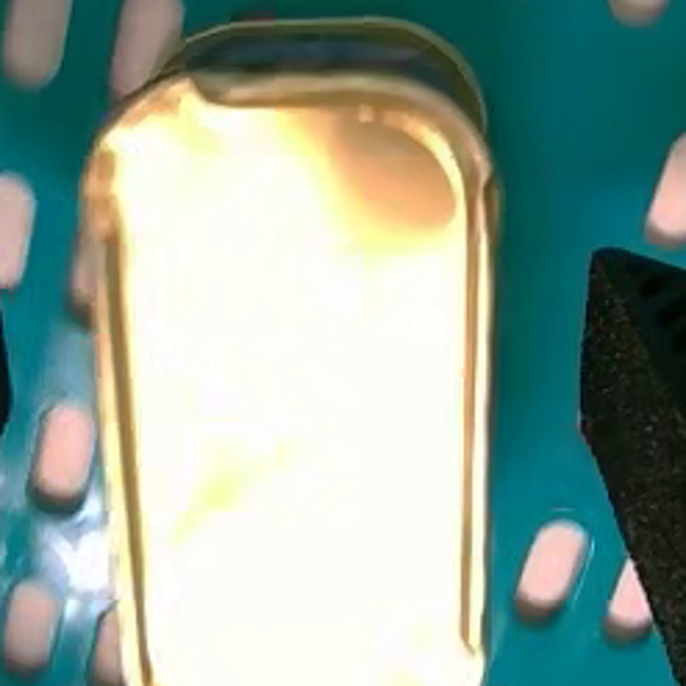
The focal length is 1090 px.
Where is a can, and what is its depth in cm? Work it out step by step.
Pixel: (295, 415)
Opposite edges: (98, 390), (490, 390)
Size in the image = 490 - 98 = 392 px
Real size: about 5.0 cm
Distance from the camera = focal length * real size / size in the image = 1090 * 5.0 / 392 = 13.9 cm
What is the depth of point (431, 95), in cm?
13.0
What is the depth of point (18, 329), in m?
0.187
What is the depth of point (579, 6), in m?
0.171
